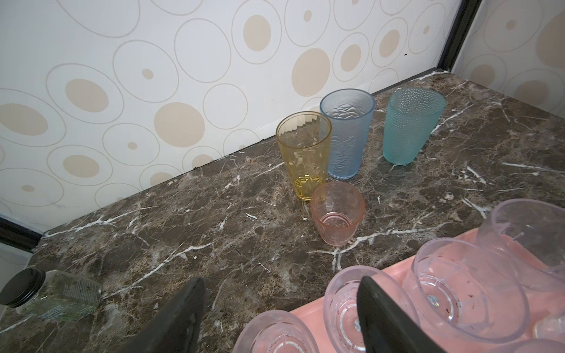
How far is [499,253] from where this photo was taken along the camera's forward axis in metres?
0.205

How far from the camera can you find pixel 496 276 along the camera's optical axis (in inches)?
7.58

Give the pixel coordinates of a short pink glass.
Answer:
(338, 214)

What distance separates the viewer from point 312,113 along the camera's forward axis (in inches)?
12.53

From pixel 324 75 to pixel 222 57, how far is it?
0.253 meters

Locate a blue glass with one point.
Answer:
(347,131)

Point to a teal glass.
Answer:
(411, 122)

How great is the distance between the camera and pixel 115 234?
0.420m

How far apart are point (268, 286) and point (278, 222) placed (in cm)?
10.1

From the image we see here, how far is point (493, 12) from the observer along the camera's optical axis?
479mm

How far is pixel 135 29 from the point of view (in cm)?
33.2

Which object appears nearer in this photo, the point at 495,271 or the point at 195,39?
the point at 495,271

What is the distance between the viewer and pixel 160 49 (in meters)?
0.360

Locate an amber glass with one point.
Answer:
(304,152)

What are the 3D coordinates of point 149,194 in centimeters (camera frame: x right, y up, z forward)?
(-31.2, -4.1, 47.4)

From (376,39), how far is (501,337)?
1.833 feet

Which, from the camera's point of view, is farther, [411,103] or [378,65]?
[378,65]

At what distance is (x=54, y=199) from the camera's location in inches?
17.90

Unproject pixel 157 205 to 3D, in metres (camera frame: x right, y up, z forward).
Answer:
(-0.278, -0.061, 0.448)

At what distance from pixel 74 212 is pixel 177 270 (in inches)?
14.50

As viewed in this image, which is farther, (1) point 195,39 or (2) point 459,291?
(1) point 195,39
